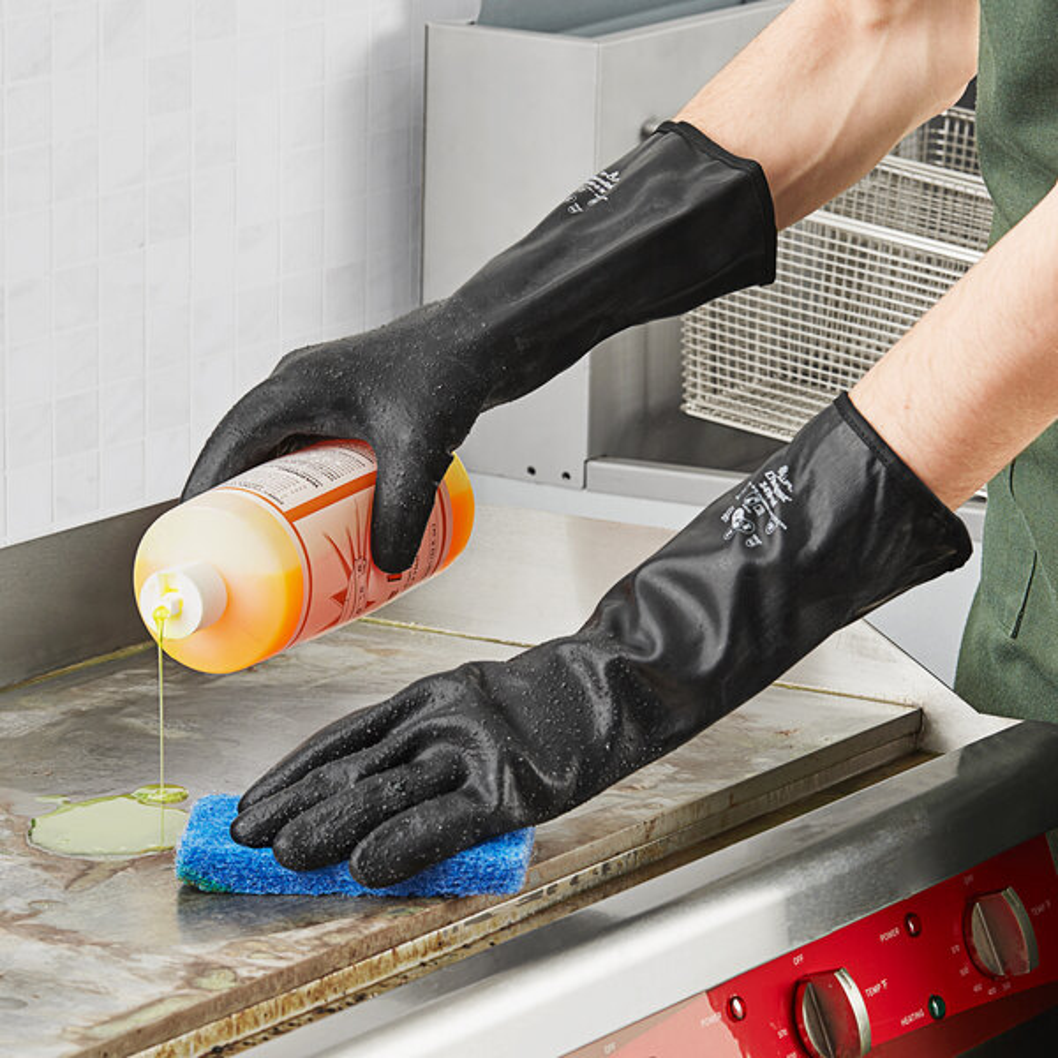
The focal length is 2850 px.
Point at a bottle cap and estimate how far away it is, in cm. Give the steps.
Pixel: (184, 598)
Edges: (140, 607), (226, 588)
Size in the image = √((226 − 140)² + (607 − 588)²) = 88 px
Physical size ≈ 4.1 cm
Distance from the camera = focal length × physical size ÷ size in the image = 2850 × 4.1 ÷ 88 = 132.8 cm
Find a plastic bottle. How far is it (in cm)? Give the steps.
Pixel: (281, 558)
Edges: (140, 607), (471, 491)
Size in the image = √((471 − 140)² + (607 − 491)²) = 351 px
Physical size ≈ 16.5 cm
Distance from the camera = focal length × physical size ÷ size in the image = 2850 × 16.5 ÷ 351 = 134.0 cm
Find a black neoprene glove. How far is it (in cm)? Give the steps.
Pixel: (618, 667)
Edges: (279, 857), (924, 487)
Size in the image = √((924 − 279)² + (857 − 487)²) = 744 px
Physical size ≈ 33.2 cm
Distance from the camera = focal length × physical size ÷ size in the image = 2850 × 33.2 ÷ 744 = 127.2 cm
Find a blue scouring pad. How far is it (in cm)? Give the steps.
Pixel: (275, 879)
Edges: (177, 854), (522, 875)
Size in the image = √((522 − 177)² + (875 − 854)²) = 346 px
Physical size ≈ 15.1 cm
Distance from the camera = focal length × physical size ÷ size in the image = 2850 × 15.1 ÷ 346 = 124.4 cm
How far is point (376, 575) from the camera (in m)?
1.406
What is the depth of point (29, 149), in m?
1.856
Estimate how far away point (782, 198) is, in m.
1.498
